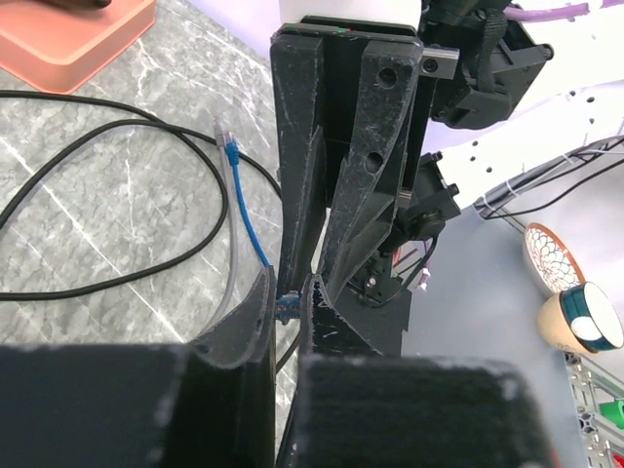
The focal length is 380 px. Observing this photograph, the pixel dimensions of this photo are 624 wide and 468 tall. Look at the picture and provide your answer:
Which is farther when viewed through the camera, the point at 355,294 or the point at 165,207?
the point at 355,294

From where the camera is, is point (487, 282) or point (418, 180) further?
point (487, 282)

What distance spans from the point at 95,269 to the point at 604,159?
88.1 centimetres

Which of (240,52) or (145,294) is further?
(240,52)

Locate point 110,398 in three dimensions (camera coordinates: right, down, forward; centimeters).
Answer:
(-1.7, 1.4, 3.2)

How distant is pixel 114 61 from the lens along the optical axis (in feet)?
1.512

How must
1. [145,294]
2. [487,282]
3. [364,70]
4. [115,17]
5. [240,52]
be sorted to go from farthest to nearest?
[487,282] > [240,52] > [115,17] > [145,294] > [364,70]

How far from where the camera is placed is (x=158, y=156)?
0.428 metres

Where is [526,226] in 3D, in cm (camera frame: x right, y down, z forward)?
(45.3, -2.1, 79.4)

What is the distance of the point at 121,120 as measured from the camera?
41.3 centimetres

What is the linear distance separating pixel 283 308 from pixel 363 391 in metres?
0.117

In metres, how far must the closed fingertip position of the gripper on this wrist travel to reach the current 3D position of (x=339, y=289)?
0.042

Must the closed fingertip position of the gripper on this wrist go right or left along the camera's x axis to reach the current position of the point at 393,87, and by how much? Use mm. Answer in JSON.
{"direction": "right", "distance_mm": 37}

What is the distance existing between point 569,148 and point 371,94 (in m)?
0.344

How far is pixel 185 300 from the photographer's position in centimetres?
36.6

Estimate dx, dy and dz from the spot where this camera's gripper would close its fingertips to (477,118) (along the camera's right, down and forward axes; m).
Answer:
(0.120, -0.098, 0.110)

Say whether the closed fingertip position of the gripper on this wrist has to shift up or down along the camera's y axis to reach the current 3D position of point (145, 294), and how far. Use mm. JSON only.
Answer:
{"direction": "down", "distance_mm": 36}

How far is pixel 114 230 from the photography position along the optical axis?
14.21 inches

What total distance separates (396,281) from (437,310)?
0.283 ft

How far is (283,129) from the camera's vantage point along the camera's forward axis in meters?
0.165

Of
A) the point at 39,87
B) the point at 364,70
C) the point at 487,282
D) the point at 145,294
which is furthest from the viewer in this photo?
the point at 487,282

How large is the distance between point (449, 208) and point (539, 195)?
49.2 centimetres

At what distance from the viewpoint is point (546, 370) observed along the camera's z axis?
3.3 centimetres

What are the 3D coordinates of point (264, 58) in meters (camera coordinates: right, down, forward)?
(-0.077, -0.300, 0.638)

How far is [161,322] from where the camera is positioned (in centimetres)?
34.4

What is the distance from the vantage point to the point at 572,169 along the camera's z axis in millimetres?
702

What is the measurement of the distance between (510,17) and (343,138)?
0.587ft
